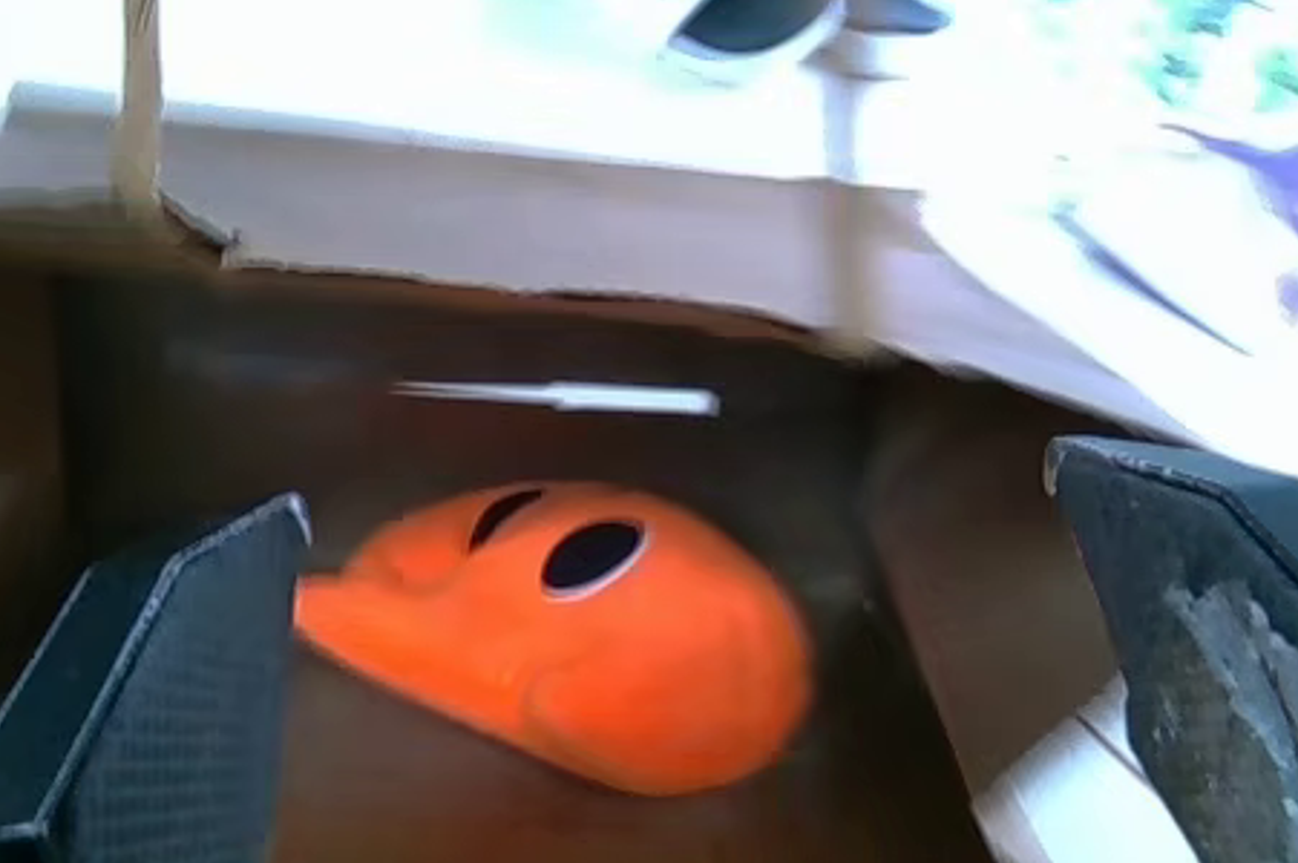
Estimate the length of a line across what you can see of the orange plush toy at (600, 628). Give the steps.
Real size ≈ 8.9 cm
Endpoints: (382, 529), (798, 719)
Size in pixels = √((798 − 382)² + (719 − 529)²) = 457 px
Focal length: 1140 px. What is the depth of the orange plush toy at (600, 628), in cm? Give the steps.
Distance = focal length × real size / size in pixels = 1140 × 8.9 / 457 = 22.2 cm
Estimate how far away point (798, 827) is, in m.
0.214
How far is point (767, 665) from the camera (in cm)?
21.6
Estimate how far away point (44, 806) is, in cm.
6.0
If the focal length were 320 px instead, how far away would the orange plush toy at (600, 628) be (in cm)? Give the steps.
Distance = focal length × real size / size in pixels = 320 × 8.9 / 457 = 6.2 cm
